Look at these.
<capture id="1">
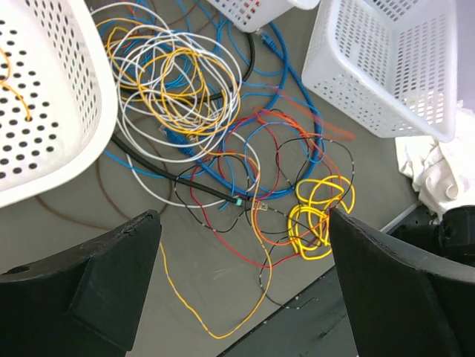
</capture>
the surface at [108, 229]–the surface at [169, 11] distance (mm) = 274
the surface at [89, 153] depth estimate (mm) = 208
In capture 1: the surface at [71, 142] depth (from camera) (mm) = 276
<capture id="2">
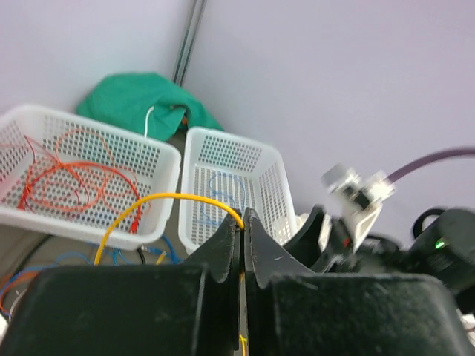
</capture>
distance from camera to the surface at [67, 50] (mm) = 618
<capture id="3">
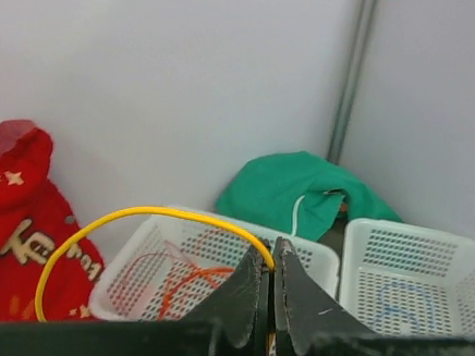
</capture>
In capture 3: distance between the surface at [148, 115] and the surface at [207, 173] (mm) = 192
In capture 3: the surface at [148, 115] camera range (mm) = 727
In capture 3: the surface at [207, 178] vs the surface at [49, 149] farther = surface at [207, 178]
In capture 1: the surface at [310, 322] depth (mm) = 364
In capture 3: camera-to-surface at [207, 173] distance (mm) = 870
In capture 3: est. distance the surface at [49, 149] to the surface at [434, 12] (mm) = 648
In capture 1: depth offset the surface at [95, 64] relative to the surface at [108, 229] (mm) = -59
